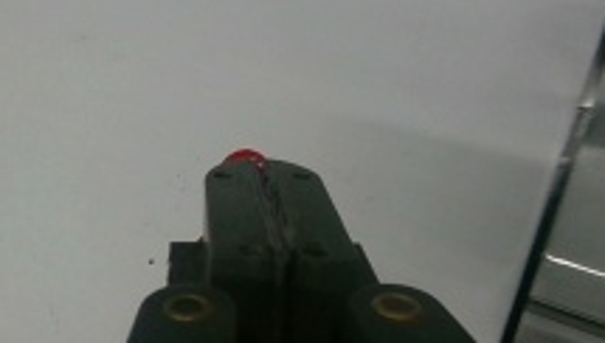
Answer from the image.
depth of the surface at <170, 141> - 19.9 cm
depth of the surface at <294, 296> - 7.8 cm
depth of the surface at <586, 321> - 15.2 cm
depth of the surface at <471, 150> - 17.2 cm
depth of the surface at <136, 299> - 18.7 cm
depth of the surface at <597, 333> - 15.1 cm
